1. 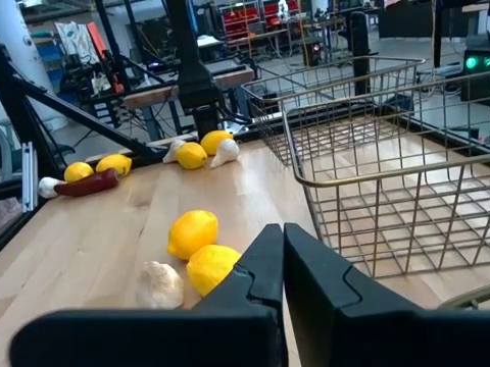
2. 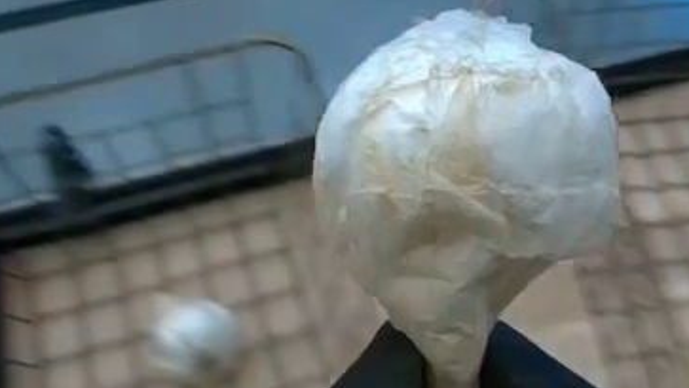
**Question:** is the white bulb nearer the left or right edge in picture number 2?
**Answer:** Left

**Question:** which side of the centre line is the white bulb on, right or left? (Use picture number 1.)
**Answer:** Left

